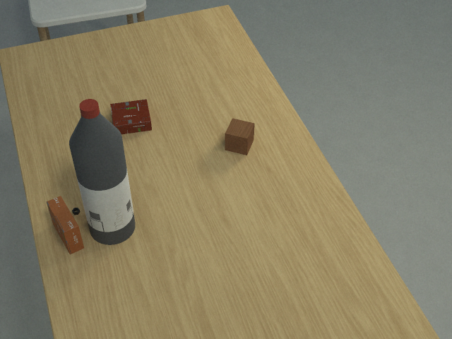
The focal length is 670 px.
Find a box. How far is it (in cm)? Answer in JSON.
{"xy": [65, 224], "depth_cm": 119.9}
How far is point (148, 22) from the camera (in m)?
1.746
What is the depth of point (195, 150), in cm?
142.5
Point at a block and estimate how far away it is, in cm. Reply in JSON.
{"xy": [239, 136], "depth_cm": 138.4}
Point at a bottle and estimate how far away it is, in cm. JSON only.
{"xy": [102, 176], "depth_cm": 111.6}
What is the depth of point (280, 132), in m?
1.465
